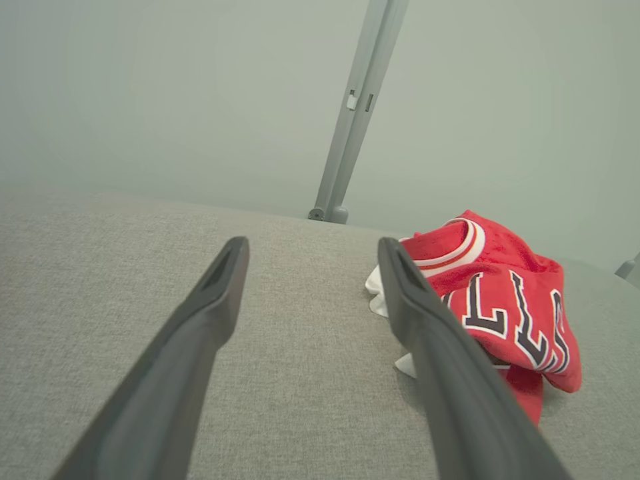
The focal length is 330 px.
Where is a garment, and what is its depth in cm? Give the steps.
Position in the image: (497, 282)
Edge pixels: (453, 219), (579, 387)
Size in pixels = √((579 - 453)² + (387 - 219)²) = 210 px
Actual size ≈ 15.3 cm
Depth = focal length · actual size / size in pixels = 330 · 15.3 / 210 = 24.0 cm
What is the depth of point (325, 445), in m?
0.197
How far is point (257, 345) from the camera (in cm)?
24.4
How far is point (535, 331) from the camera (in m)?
0.198
